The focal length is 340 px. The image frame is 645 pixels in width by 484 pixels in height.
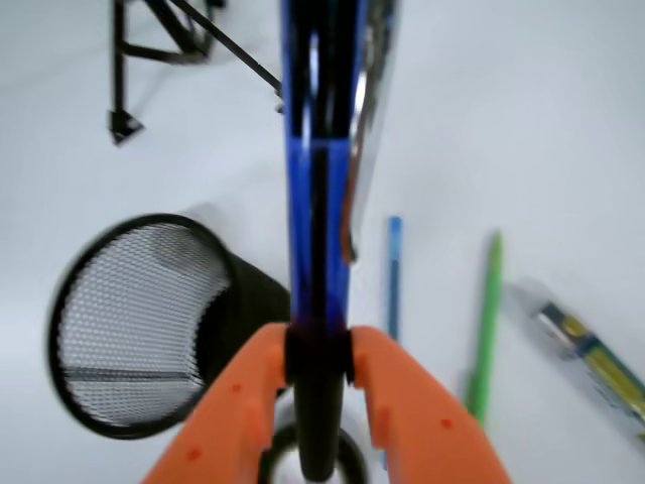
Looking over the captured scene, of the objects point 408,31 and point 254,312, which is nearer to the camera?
point 254,312

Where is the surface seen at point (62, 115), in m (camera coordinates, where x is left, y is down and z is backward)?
(0.274, -0.135, -0.346)

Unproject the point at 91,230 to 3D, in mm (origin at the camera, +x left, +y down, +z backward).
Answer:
(210, -15, -298)

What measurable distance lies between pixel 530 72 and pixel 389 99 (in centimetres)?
10.4

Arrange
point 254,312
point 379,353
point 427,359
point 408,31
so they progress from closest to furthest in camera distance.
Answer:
point 379,353, point 254,312, point 427,359, point 408,31

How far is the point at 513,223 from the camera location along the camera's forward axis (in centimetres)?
22.3

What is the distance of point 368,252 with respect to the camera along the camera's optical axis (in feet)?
0.780

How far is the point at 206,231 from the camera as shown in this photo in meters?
0.147

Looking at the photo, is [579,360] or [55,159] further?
[55,159]

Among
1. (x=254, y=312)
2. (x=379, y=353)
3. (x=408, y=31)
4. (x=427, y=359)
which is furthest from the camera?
(x=408, y=31)

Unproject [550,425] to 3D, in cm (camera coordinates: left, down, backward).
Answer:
(-11.6, 9.4, -18.3)

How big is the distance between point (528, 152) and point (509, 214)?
0.158 feet

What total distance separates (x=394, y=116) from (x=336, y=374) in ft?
0.736

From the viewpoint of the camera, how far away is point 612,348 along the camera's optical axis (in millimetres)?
188

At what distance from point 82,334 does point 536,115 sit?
0.304 meters

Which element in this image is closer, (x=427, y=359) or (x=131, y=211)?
(x=427, y=359)

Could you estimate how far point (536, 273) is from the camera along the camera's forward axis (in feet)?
0.688

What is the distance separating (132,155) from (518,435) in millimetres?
359

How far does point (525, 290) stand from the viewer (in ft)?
0.683

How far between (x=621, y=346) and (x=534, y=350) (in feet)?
0.146

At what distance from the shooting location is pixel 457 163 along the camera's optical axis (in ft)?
0.802

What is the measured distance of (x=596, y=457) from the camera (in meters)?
0.173

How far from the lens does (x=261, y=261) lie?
253 mm
